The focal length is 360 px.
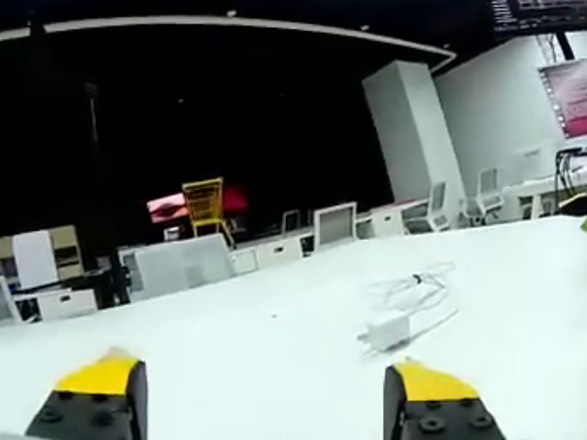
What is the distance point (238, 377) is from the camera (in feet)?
1.25

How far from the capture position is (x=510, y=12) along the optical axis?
2.310ft

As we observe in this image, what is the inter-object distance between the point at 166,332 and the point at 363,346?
15.61 inches

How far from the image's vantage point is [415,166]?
14.226 ft

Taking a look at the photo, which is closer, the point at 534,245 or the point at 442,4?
the point at 534,245

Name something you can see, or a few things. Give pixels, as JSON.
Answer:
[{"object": "cable", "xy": [416, 286]}]

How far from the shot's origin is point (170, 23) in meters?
2.46

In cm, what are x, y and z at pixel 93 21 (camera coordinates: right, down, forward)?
(-147.7, -147.7, 209.8)

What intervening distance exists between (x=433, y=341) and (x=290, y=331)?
0.748 ft

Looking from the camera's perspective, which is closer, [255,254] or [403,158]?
[255,254]

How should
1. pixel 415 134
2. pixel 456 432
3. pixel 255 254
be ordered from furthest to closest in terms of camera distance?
pixel 415 134
pixel 255 254
pixel 456 432

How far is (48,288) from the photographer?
107.5cm

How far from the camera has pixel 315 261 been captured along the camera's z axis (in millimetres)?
1193

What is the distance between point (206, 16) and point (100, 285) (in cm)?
234.1

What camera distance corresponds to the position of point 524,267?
48.4 cm

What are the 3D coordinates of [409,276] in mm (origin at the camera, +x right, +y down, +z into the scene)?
(224, 110, 666)

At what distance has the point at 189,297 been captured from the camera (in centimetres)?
97.6

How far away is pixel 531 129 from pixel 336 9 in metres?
2.83
